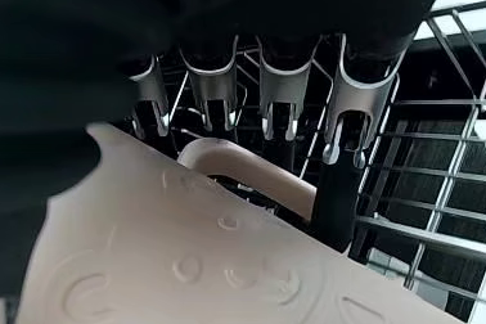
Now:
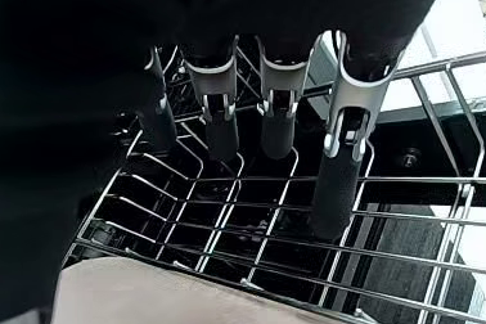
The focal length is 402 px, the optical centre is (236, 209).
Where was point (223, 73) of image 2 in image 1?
on the gripper
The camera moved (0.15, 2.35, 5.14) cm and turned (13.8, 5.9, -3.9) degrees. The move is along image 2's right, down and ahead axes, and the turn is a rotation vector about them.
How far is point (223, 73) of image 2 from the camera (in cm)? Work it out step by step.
Same point in image 1: it moves with the camera, so can't triangulate
Estimated depth ~ 14.1 cm
